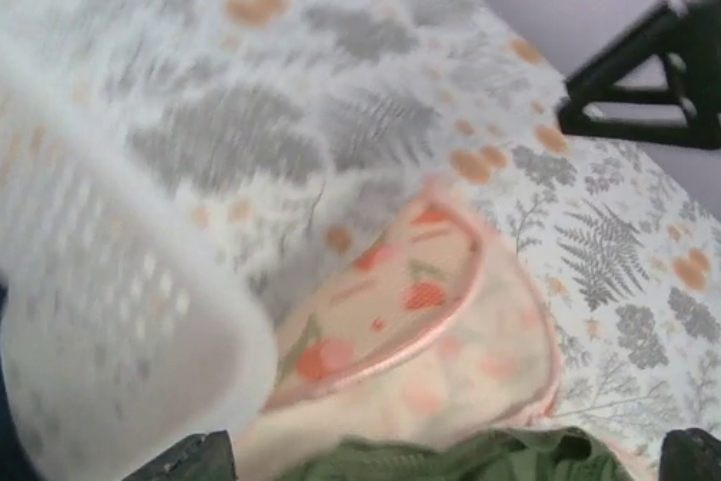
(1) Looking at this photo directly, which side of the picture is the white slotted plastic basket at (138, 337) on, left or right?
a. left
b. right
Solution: a
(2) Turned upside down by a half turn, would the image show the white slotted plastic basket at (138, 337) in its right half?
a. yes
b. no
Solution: a
